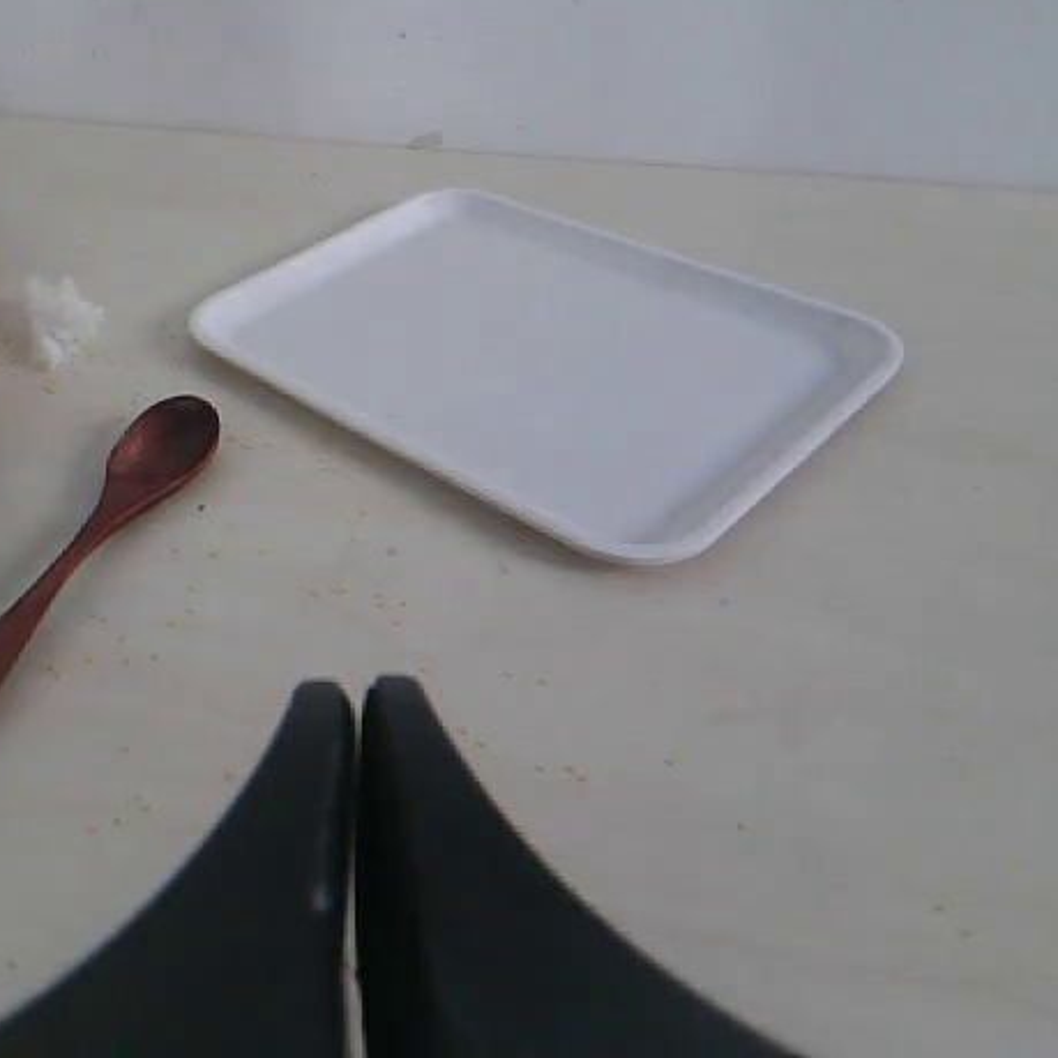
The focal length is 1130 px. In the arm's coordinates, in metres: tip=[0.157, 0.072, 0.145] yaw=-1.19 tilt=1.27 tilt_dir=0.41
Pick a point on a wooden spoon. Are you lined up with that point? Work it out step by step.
Wooden spoon: pixel (167, 446)
Spot straight below the gripper: below the picture
Gap right in the picture ≈ -0.086 m
Gap up in the picture ≈ 0.277 m
Picture right, in the arm's axes = (cos(yaw), sin(yaw)) = (cos(-1.19), sin(-1.19)) = (0.372, -0.928)
Picture up, in the arm's axes = (-sin(yaw), cos(yaw)) = (0.928, 0.372)
Move = gap right * picture right + gap up * picture up = -0.086 * (0.372, -0.928) + 0.277 * (0.928, 0.372) = (0.225, 0.183) m
Goal = tip + move = (0.157, 0.072) + (0.225, 0.183) = (0.382, 0.255) m
Distance to move = sqrt(0.225^2 + 0.183^2) = 0.290 m
Lined up (within 0.02 m)? 0.290 >= 0.02, so no
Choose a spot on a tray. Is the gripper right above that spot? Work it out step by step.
Tray: pixel (616, 390)
Spot straight below the gripper: below the picture
Gap right in the picture ≈ 0.093 m
Gap up in the picture ≈ 0.306 m
Picture right, in the arm's axes = (cos(yaw), sin(yaw)) = (cos(-1.19), sin(-1.19)) = (0.372, -0.928)
Picture up, in the arm's axes = (-sin(yaw), cos(yaw)) = (0.928, 0.372)
Move = gap right * picture right + gap up * picture up = 0.093 * (0.372, -0.928) + 0.306 * (0.928, 0.372) = (0.319, 0.028) m
Goal = tip + move = (0.157, 0.072) + (0.319, 0.028) = (0.476, 0.100) m
Distance to move = sqrt(0.319^2 + 0.028^2) = 0.320 m
Lined up (within 0.02 m)? 0.320 >= 0.02, so no
